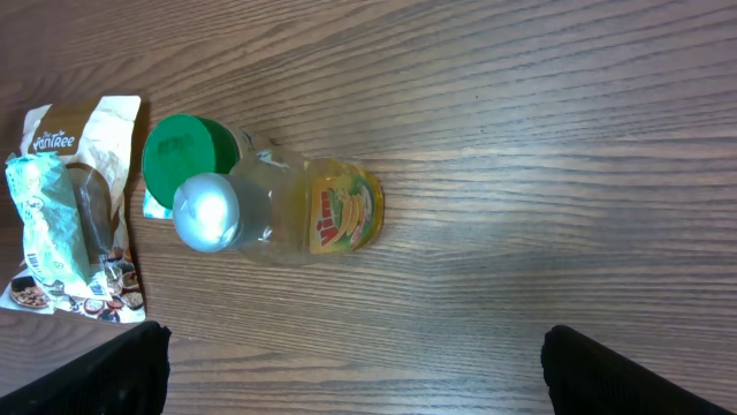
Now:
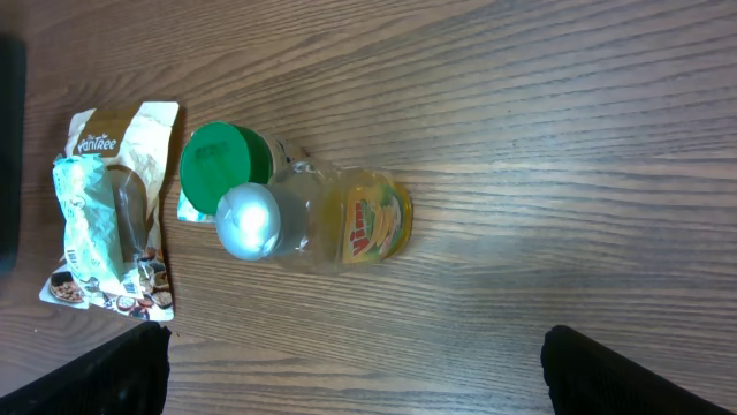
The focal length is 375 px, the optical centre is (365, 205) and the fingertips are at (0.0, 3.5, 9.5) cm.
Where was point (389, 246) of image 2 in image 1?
[361, 235]
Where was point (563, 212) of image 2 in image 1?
[531, 196]
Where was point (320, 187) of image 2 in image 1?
[284, 176]
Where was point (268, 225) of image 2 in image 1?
[227, 215]
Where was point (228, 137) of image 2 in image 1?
[191, 129]
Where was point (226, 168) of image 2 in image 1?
[190, 162]
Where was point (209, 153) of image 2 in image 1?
[172, 147]
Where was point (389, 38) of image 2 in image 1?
[356, 26]
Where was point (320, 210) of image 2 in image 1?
[284, 200]
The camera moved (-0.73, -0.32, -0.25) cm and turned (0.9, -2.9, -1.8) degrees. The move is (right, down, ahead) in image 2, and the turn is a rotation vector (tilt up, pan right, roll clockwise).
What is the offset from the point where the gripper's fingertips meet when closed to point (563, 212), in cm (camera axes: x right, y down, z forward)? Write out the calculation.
In image 1: (531, 196)
Lens distortion: small
With the camera's turn undone = (531, 196) rotated by (-0.9, 2.9, 1.8) degrees = (554, 207)
Parallax in x = 554 − 563 = -9 px, too small to triangulate
Depth by eye ≈ 24.4 cm
Right of the camera = (x − centre x) × depth / focal length = (563 − 365) × 24.4 / 375 = 12.9 cm
Down from the camera = (y − centre y) × depth / focal length = (212 − 205) × 24.4 / 375 = 0.5 cm
From the fingertips = (right, down, depth) − fingertips = (12.9, 0.5, 24.4) − (0.0, 3.5, 9.5) = (12.9, -3.0, 14.9) cm
If I closed now, would that point be between the fingertips? no
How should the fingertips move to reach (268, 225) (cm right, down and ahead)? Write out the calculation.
In image 1: (227, 215)
Lens distortion: small
With the camera's turn undone = (227, 215) rotated by (-0.9, 2.9, 1.8) degrees = (248, 217)
Parallax in x = 248 − 268 = -20 px
Pixels from centre = 248 − 365 = -117 px
Depth = (focal length × move right − pixels from centre × move ahead) / parallax = (375 × (-0.73) − (-117) × (-0.25)) / (-20) = (-273.75 − 29.25) / (-20) = -303 / (-20) = 15.2 cm
Right of the camera = (x − centre x) × depth / focal length = (268 − 365) × 15.2 / 375 = -3.9 cm
Down from the camera = (y − centre y) × depth / focal length = (225 − 205) × 15.2 / 375 = 0.8 cm
From the fingertips = (right, down, depth) − fingertips = (-3.9, 0.8, 15.2) − (0.0, 3.5, 9.5) = (-3.9, -2.7, 5.7) cm
If I closed now, would that point be between the fingertips? no
